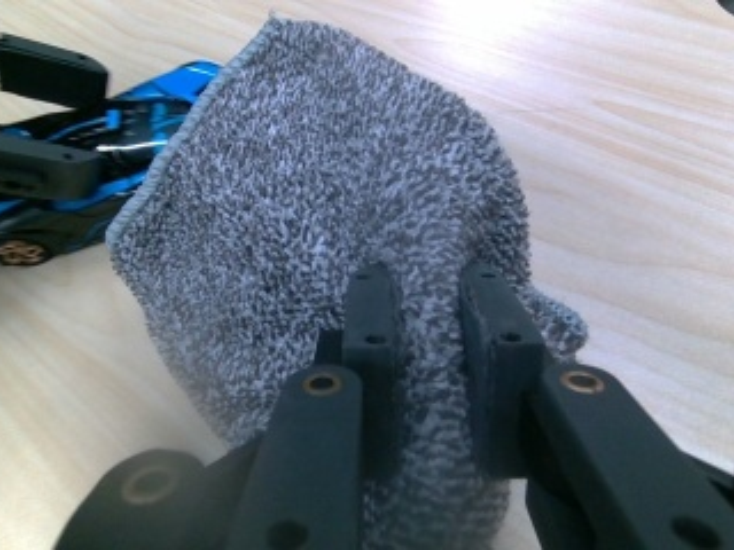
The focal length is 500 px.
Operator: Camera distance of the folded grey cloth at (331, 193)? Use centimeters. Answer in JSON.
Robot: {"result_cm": 10.6}
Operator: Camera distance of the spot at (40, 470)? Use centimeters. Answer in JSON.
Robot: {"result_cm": 17.9}
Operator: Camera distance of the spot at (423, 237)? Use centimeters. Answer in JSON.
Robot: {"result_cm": 9.4}
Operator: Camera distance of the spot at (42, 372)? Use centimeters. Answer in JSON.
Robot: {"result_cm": 19.9}
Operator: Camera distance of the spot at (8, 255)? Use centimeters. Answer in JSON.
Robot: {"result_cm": 21.4}
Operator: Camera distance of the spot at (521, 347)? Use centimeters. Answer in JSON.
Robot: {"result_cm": 7.0}
